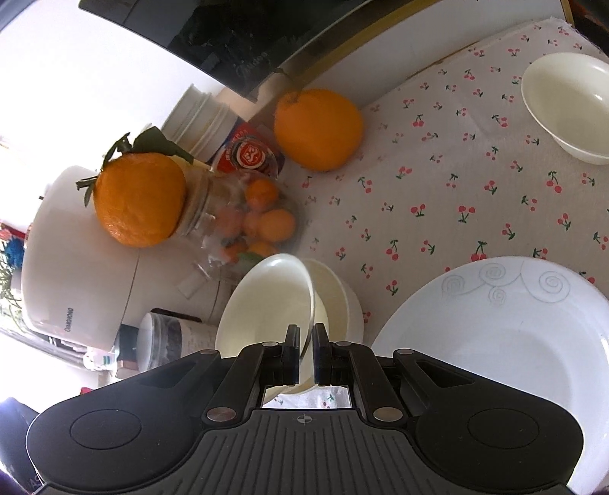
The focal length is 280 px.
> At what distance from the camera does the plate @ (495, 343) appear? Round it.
About 15cm from the camera.
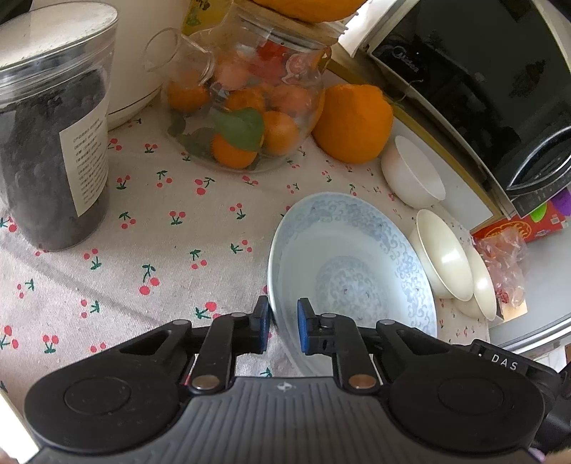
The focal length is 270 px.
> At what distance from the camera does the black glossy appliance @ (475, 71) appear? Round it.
About 20cm from the camera.
